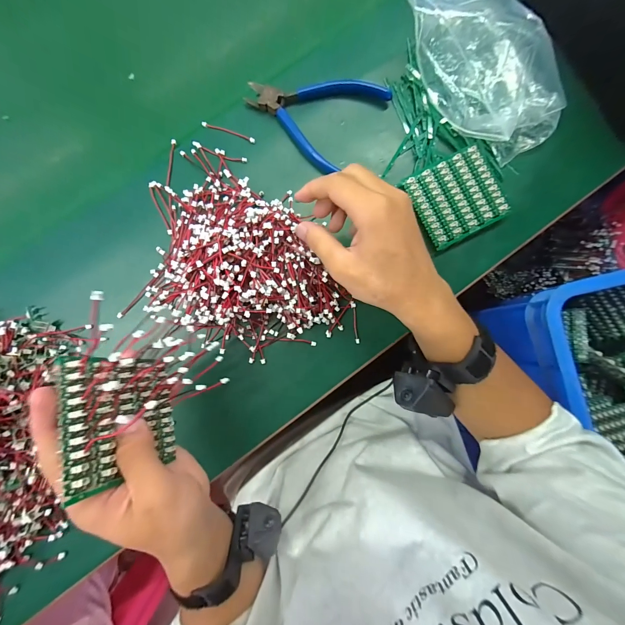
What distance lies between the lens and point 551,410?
0.881 ft

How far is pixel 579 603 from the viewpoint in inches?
6.79

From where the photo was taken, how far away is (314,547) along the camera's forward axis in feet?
1.01

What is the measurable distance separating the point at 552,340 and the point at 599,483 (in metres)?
0.18

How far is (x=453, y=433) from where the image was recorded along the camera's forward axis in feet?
1.47

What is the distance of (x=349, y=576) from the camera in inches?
10.00

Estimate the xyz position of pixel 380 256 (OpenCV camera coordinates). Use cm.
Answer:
(4.7, -3.9, 20.1)

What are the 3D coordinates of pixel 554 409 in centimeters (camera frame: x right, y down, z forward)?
(22.2, 8.9, 26.9)

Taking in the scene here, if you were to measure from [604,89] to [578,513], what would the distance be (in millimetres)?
411

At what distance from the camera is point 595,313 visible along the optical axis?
49.8 centimetres

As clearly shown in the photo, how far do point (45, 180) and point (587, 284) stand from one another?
3.160 ft

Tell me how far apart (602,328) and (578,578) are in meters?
0.47

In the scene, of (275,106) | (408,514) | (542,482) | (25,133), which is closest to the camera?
(542,482)

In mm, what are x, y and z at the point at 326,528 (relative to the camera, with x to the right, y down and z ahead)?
(15, 237, 320)

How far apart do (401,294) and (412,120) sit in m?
0.22

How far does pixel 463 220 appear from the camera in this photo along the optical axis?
11.84 inches

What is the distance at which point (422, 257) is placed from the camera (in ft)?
0.70

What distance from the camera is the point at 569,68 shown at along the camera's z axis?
334mm

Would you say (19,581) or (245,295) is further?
(19,581)

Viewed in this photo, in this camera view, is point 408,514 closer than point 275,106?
Yes

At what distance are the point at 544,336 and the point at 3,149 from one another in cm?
95.5

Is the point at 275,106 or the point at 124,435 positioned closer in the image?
the point at 124,435

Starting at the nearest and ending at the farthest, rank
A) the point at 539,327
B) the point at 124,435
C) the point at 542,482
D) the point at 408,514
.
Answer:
the point at 124,435 → the point at 542,482 → the point at 408,514 → the point at 539,327
